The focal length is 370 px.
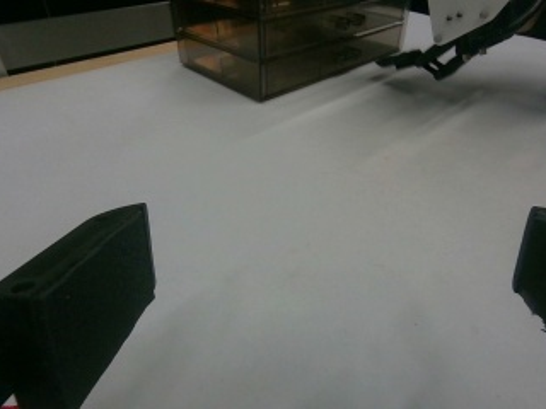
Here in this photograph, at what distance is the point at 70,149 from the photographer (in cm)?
27.5

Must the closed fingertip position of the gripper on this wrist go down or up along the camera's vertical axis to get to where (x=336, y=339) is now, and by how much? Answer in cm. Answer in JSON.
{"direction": "down", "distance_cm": 5.1}

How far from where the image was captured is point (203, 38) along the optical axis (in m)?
0.35

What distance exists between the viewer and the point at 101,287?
71mm

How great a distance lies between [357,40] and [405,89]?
3.00 inches

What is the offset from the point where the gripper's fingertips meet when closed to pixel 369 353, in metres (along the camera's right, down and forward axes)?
(0.022, 0.055, 0.039)

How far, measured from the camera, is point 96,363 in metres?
0.07

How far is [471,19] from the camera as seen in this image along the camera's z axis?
260mm

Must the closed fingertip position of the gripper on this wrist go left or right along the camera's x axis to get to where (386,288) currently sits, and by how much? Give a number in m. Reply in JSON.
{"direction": "right", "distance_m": 0.037}

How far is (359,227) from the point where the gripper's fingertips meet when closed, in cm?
10.2

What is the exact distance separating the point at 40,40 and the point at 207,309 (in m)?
1.58

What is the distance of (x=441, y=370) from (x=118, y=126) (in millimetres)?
277

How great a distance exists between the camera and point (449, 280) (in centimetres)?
17.9

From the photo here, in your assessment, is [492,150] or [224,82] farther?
[224,82]

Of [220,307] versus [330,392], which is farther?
[220,307]

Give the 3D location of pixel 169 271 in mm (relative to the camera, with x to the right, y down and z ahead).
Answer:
(-51, 33, 186)

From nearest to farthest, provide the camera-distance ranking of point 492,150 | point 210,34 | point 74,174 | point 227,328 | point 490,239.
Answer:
point 227,328
point 490,239
point 74,174
point 492,150
point 210,34

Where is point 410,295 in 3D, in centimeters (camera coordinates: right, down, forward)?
(6.6, 4.4, 17.2)

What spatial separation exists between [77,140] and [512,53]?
511mm

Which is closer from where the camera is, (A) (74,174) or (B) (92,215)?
(B) (92,215)

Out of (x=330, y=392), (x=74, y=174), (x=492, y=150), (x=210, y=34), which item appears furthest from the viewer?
(x=210, y=34)

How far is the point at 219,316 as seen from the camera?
16.6cm

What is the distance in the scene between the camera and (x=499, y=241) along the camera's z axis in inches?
7.84

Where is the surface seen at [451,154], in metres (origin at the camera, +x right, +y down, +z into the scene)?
(0.135, -0.038, 0.270)

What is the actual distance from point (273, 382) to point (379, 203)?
4.98 inches

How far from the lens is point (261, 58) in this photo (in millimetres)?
309

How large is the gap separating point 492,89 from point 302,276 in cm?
32.1
